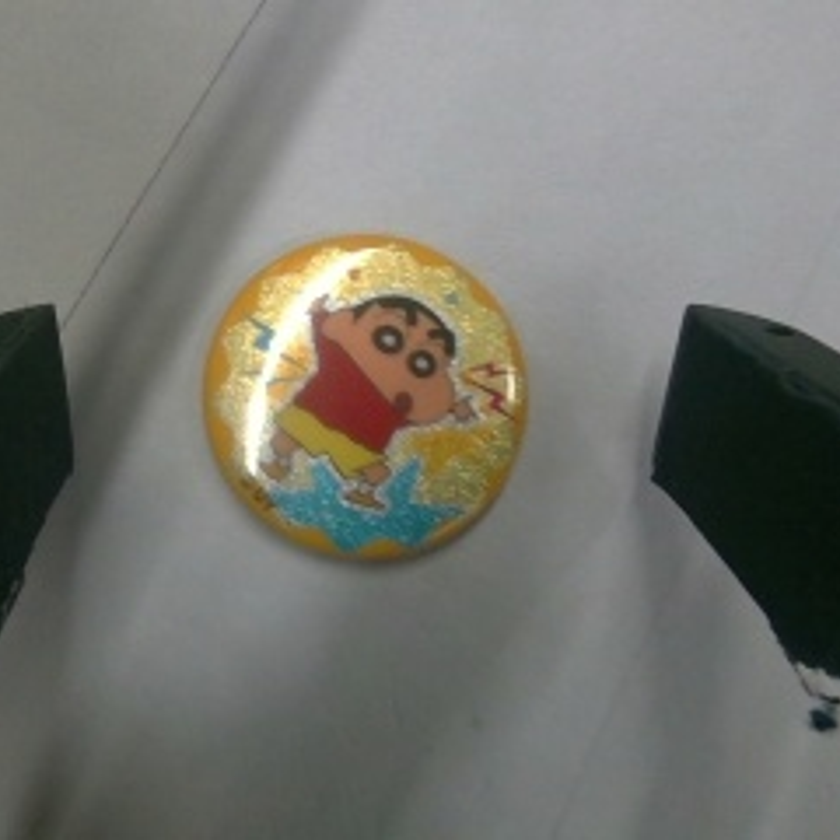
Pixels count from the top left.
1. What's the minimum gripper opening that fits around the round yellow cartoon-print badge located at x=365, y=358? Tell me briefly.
Somewhere near 0.043 m.
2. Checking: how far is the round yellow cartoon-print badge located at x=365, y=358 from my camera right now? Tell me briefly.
Around 0.102 m.
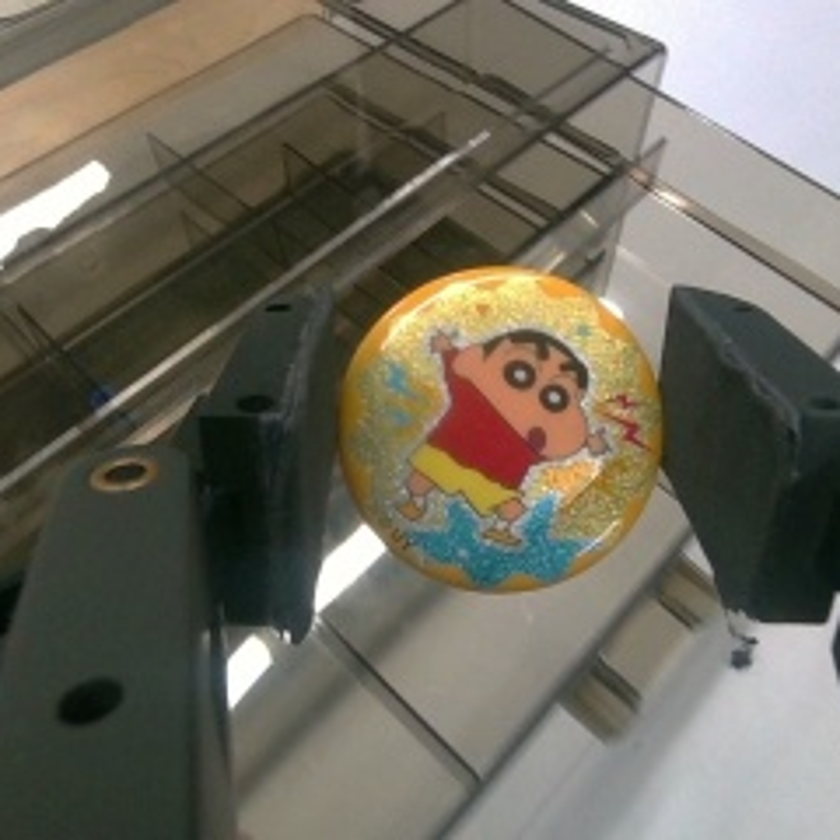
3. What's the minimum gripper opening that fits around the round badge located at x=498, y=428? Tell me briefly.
Somewhere near 0.042 m.
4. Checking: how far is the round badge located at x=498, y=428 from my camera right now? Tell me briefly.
Around 0.095 m.
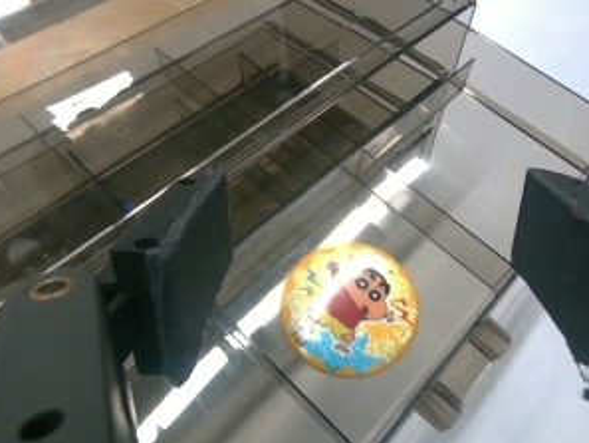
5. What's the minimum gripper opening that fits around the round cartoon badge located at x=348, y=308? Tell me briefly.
Somewhere near 0.042 m.
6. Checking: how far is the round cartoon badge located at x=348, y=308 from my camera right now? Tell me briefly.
Around 0.133 m.
